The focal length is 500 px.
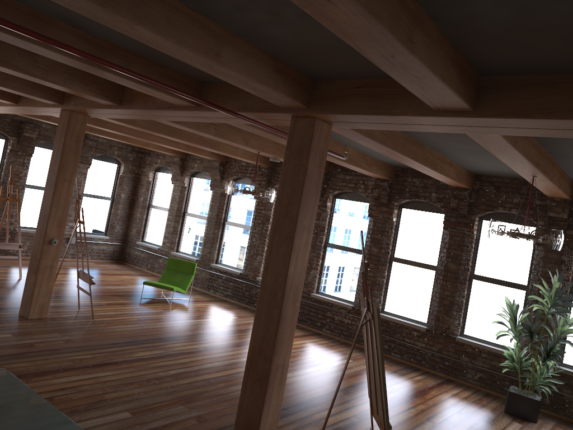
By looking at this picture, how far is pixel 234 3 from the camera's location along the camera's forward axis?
309cm

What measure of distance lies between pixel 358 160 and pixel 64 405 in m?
5.40

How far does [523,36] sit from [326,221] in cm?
745

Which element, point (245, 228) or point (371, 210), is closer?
point (371, 210)

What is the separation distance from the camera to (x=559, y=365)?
6831 millimetres

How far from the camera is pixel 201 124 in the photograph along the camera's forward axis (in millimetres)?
7322

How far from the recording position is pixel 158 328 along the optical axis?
310 inches

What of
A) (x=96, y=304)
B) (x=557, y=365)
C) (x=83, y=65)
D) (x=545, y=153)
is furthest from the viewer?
(x=96, y=304)

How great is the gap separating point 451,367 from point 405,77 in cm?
650

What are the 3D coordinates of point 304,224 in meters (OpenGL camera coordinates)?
(0.16, -0.30, -4.60)

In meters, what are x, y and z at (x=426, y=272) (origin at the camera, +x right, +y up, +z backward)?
(2.48, -1.43, -8.78)

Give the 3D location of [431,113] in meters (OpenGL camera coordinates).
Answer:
(1.10, 0.60, -3.75)

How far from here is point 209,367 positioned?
6508 millimetres

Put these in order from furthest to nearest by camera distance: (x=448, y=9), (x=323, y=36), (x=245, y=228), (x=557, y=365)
(x=245, y=228) > (x=557, y=365) > (x=323, y=36) > (x=448, y=9)

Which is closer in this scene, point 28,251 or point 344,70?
point 344,70

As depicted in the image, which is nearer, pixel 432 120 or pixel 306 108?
pixel 432 120

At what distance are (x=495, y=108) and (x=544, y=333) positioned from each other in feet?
17.5

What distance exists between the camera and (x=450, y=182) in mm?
7885

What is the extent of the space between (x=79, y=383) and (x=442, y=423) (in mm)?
4245

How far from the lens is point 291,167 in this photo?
464cm

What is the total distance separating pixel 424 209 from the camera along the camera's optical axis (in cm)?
895

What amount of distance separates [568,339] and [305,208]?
208 inches

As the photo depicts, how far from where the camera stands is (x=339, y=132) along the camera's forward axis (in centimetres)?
531
